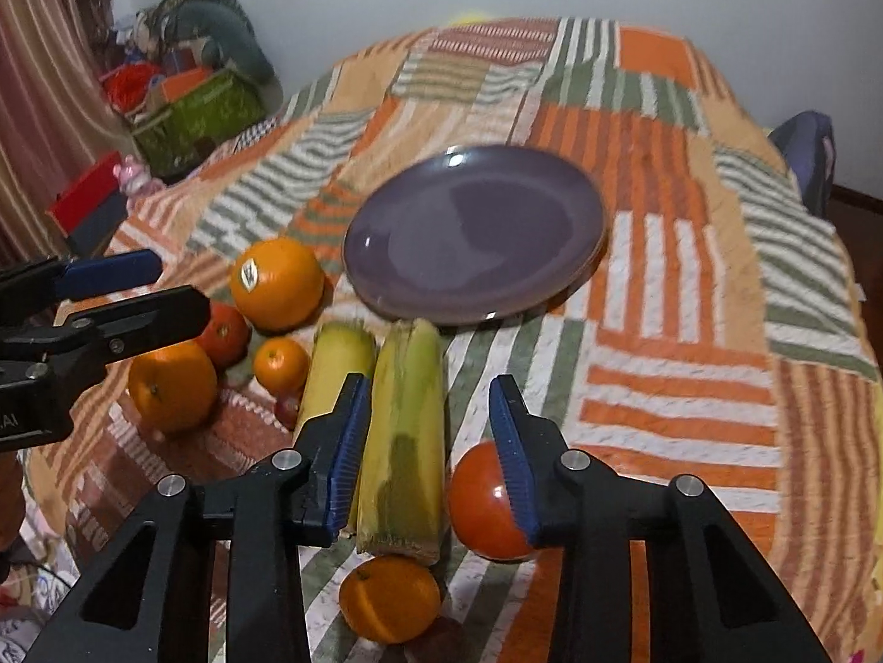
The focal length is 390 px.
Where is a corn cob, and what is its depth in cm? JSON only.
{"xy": [401, 491], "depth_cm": 13.9}
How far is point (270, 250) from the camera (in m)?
0.252
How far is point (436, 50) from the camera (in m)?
0.496
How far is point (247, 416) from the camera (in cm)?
20.8
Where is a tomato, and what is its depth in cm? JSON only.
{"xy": [478, 496], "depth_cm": 12.8}
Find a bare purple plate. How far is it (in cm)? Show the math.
Pixel: (474, 234)
Opposite edges: (345, 263), (602, 203)
Apparent size = sqrt((602 - 345)^2 + (263 - 203)^2) = 264 px
Actual size ≈ 19.0 cm
Depth = focal length * actual size / apparent size = 390 * 19.0 / 264 = 28.1 cm
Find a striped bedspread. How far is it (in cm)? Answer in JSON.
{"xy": [713, 351], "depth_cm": 17.6}
